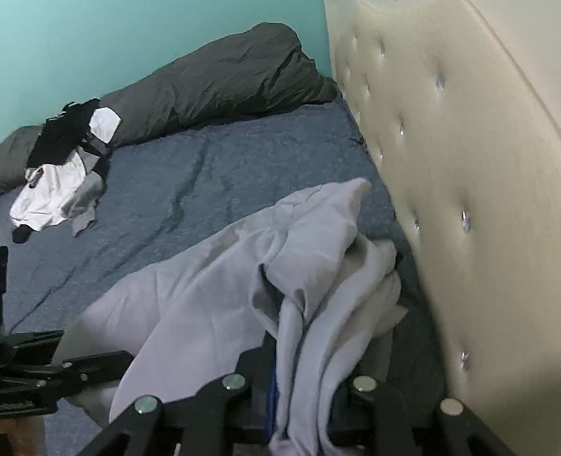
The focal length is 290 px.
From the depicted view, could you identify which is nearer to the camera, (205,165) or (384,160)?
(384,160)

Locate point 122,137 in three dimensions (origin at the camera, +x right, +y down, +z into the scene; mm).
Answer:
(-557, -329, 869)

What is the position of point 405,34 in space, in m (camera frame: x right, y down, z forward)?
(0.150, -0.250, 0.277)

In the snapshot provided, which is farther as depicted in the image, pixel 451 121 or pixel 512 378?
pixel 451 121

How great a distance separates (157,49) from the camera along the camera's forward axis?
36.33 inches

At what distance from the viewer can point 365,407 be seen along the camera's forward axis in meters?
0.071

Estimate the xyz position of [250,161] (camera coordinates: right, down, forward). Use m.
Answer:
(-0.071, -0.156, 0.663)

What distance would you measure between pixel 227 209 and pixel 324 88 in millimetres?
474

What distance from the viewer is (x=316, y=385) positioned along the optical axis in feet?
0.271

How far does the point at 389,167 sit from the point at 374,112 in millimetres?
126

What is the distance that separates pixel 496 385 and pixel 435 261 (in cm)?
16.7

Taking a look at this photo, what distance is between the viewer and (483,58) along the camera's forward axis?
14.9 cm

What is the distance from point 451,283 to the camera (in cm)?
25.4

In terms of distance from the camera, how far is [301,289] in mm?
108

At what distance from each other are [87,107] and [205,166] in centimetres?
68.2

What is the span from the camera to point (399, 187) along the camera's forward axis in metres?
0.411

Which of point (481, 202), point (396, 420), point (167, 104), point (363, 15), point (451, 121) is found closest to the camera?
point (396, 420)

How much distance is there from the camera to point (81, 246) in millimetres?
585

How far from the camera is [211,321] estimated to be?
0.146 meters

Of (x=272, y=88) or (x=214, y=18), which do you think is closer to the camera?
(x=272, y=88)

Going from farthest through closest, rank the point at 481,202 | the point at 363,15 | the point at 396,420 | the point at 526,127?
1. the point at 363,15
2. the point at 481,202
3. the point at 526,127
4. the point at 396,420

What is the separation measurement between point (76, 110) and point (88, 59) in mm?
315

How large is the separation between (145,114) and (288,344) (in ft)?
3.170
